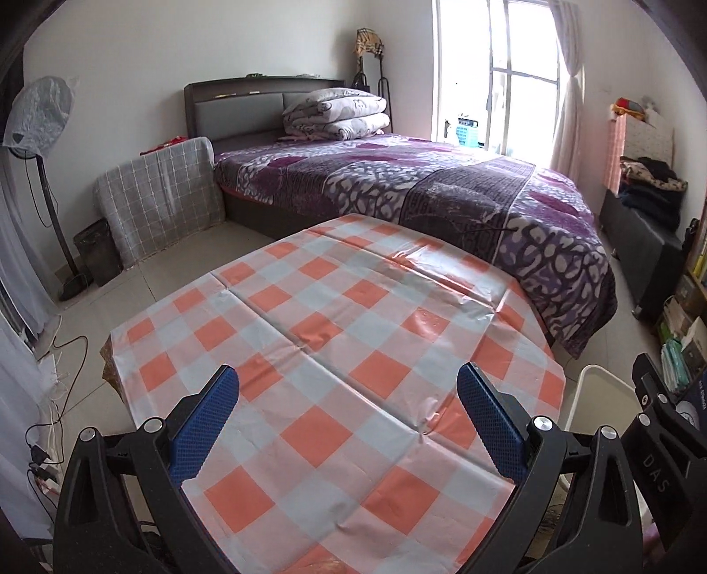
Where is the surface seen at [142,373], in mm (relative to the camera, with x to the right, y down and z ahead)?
(-302, 119, 303)

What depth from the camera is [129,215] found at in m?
0.966

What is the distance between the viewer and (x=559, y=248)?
451mm

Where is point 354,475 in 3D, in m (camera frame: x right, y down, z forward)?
(0.006, 0.177, 0.220)

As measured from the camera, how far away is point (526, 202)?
0.604 meters

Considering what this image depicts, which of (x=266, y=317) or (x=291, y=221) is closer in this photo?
(x=266, y=317)

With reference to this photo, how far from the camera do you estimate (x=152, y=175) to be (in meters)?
0.983

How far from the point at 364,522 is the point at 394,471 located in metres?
0.061

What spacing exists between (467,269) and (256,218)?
102.6cm

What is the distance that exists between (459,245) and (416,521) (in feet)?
1.837

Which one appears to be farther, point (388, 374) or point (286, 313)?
point (286, 313)

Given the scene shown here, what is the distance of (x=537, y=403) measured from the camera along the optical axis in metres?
0.262

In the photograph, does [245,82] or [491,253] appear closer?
[491,253]

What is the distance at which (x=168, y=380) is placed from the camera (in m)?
0.300

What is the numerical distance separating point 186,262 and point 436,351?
1.150m

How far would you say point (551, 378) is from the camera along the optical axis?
0.941 feet

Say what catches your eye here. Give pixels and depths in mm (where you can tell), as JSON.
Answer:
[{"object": "orange-checked tablecloth", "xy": [336, 336], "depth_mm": 373}, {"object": "standing fan", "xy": [40, 133]}]

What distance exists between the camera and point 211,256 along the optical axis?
1118mm
